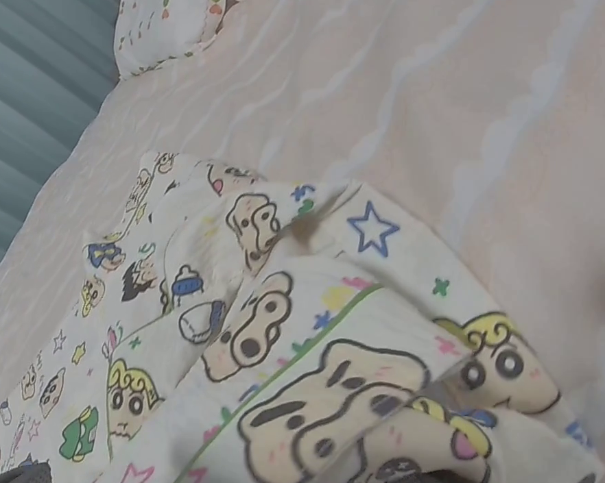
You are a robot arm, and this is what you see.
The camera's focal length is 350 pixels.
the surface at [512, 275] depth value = 13 cm
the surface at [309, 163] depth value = 22 cm
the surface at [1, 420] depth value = 30 cm
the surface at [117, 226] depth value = 37 cm
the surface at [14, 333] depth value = 44 cm
